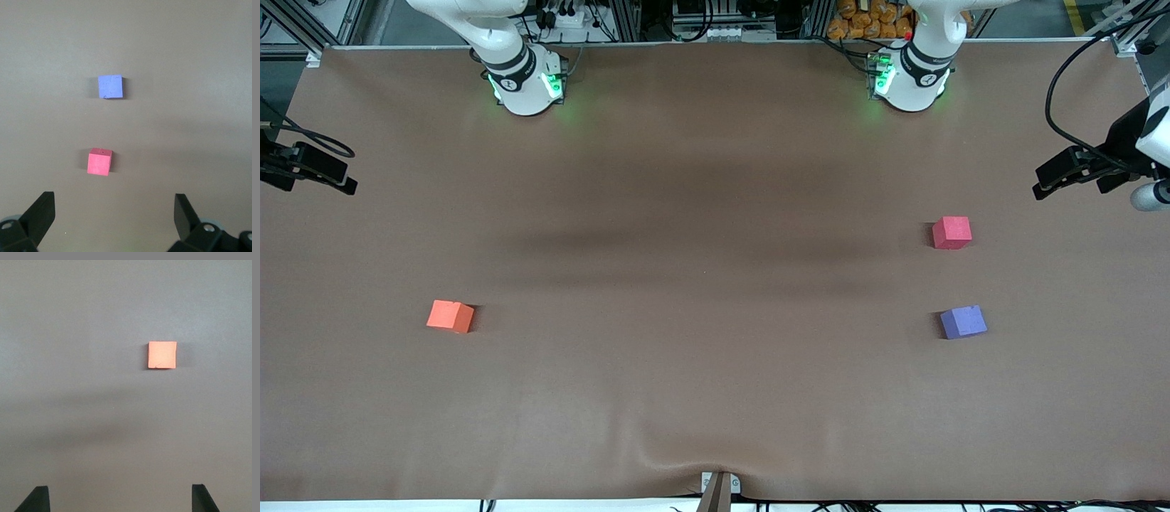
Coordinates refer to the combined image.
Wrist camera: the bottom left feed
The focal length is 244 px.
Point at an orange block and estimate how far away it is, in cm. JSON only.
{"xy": [162, 356], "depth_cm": 57.3}
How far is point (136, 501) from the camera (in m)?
0.68
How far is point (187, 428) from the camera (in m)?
0.63
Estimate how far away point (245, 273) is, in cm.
56.1
